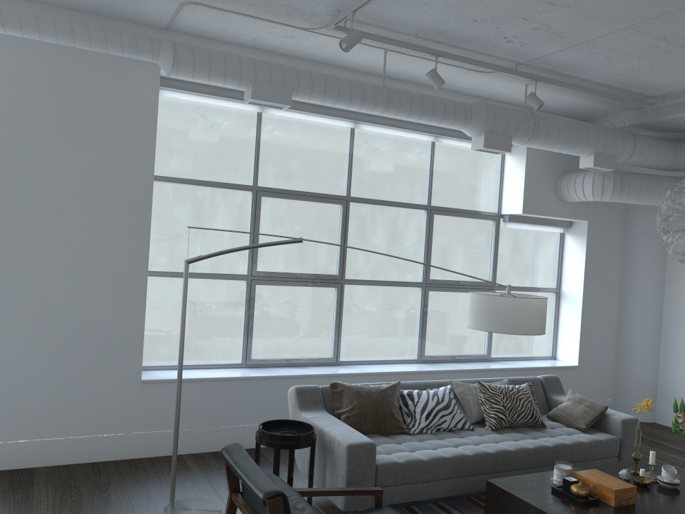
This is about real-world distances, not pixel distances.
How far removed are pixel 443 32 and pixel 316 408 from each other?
2767mm

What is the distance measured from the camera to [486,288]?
6452 millimetres

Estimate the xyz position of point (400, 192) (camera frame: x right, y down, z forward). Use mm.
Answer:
(2392, -2647, 25265)

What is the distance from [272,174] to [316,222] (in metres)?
2.67

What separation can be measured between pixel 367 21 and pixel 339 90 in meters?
0.53

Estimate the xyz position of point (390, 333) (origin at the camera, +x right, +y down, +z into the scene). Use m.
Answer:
(1.89, 3.04, 24.30)

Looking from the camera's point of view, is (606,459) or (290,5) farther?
(606,459)

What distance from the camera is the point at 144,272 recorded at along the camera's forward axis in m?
4.58

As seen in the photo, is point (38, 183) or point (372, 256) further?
point (372, 256)

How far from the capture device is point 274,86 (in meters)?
4.26

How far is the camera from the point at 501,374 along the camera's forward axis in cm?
616

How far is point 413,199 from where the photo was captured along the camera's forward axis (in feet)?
83.8

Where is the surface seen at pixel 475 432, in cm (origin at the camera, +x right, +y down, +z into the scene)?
(97, 128, 446)

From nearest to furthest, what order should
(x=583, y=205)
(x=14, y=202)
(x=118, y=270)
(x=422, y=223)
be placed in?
(x=14, y=202)
(x=118, y=270)
(x=583, y=205)
(x=422, y=223)

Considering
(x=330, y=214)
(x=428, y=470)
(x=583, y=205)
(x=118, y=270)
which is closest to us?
(x=428, y=470)

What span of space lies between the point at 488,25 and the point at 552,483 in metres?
2.92

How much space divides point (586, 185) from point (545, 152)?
546mm

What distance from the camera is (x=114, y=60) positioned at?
4.44m

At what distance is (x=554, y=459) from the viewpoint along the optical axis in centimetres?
428

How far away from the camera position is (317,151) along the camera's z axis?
75.3 feet

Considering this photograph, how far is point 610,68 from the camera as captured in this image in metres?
4.82

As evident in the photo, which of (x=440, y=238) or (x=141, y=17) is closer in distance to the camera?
(x=141, y=17)

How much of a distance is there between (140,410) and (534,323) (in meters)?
2.98
